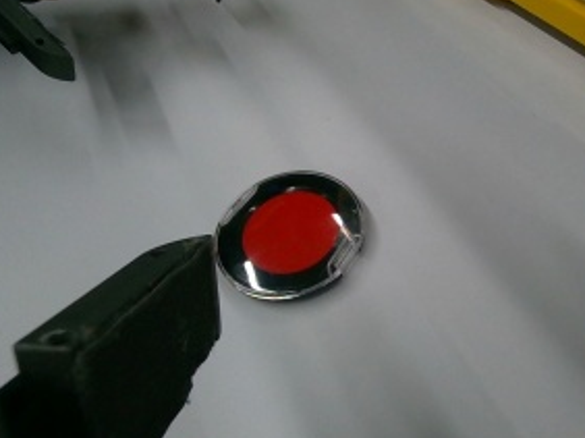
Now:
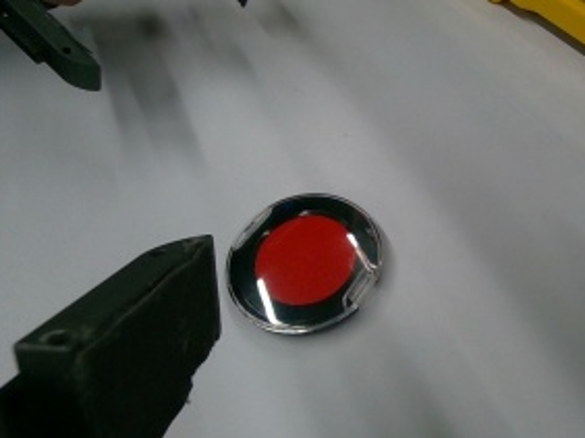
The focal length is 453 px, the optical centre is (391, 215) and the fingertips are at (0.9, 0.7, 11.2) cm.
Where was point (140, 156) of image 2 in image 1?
[120, 143]
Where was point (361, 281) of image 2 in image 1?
[344, 249]
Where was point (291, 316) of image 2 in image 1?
[276, 283]
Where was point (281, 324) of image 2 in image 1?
[266, 291]
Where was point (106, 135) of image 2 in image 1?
[86, 124]
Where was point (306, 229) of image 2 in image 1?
[291, 205]
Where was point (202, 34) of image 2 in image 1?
[182, 28]
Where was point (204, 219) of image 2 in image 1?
[189, 200]
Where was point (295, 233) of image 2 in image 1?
[281, 208]
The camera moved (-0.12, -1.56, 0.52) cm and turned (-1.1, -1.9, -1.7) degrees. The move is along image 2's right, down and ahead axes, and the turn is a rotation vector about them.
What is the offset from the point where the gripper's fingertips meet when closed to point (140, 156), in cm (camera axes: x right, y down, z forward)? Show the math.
Match in image 1: (120, 143)
Lens distortion: small
With the camera's turn undone = (120, 143) rotated by (1.1, 1.9, 1.7) degrees = (141, 128)
Parallax in y = 128 − 156 = -28 px
Pixels from centre = 128 − 215 = -87 px
Depth = (focal length × move down − pixels from centre × move ahead) / parallax = (453 × (-1.56) − (-87) × 0.52) / (-28) = (-706.68 − (-45.24)) / (-28) = -661.44 / (-28) = 23.6 cm
Right of the camera = (x − centre x) × depth / focal length = (140 − 391) × 23.6 / 453 = -13.1 cm
Down from the camera = (y − centre y) × depth / focal length = (156 − 215) × 23.6 / 453 = -3.1 cm
From the fingertips = (right, down, depth) − fingertips = (-13.1, -3.1, 23.6) − (0.9, 0.7, 11.2) = (-14.0, -3.8, 12.4) cm
Between the fingers? no
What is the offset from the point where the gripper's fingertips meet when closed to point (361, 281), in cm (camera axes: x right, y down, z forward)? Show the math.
Match in image 1: (344, 249)
Lens distortion: small
With the camera's turn undone = (344, 249) rotated by (1.1, 1.9, 1.7) degrees = (358, 239)
Parallax in y = 239 − 281 = -42 px
Pixels from centre = 239 − 215 = 24 px
Depth = (focal length × move down − pixels from centre × move ahead) / parallax = (453 × (-1.56) − 24 × 0.52) / (-42) = (-706.68 − 12.48) / (-42) = -719.16 / (-42) = 17.1 cm
Right of the camera = (x − centre x) × depth / focal length = (361 − 391) × 17.1 / 453 = -1.1 cm
Down from the camera = (y − centre y) × depth / focal length = (281 − 215) × 17.1 / 453 = 2.5 cm
From the fingertips = (right, down, depth) − fingertips = (-1.1, 2.5, 17.1) − (0.9, 0.7, 11.2) = (-2.0, 1.8, 5.9) cm
Between the fingers? no
